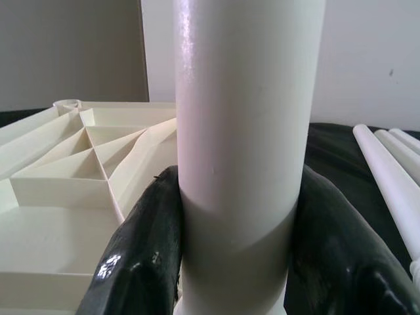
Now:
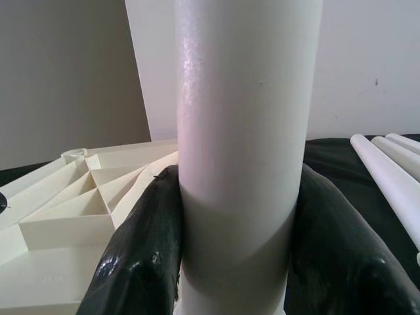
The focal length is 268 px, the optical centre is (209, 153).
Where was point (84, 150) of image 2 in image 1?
[78, 102]
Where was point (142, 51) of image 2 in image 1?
[149, 0]
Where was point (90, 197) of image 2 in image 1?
[85, 157]
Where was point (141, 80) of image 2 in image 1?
[145, 32]
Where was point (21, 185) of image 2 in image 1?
[11, 134]
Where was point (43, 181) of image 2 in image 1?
[34, 132]
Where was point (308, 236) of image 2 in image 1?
on the gripper
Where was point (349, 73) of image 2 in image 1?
[366, 58]
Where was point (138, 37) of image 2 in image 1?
out of view
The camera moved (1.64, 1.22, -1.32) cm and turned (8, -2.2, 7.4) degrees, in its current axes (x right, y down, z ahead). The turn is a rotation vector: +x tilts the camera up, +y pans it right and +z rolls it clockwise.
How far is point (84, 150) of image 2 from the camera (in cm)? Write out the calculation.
In image 1: (78, 102)
Lens distortion: small
With the camera's turn undone = (78, 102) rotated by (-8, 2.2, -7.4) degrees = (89, 156)
Disparity in y = 156 - 150 = 6 px, too small to triangulate
Estimated depth ≈ 50.9 cm
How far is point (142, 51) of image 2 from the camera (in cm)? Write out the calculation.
In image 1: (149, 0)
Lens distortion: small
With the camera's turn undone = (149, 0) rotated by (-8, 2.2, -7.4) degrees = (148, 55)
Disparity in x = 148 - 142 = 6 px, too small to triangulate
Estimated depth ≈ 63.0 cm
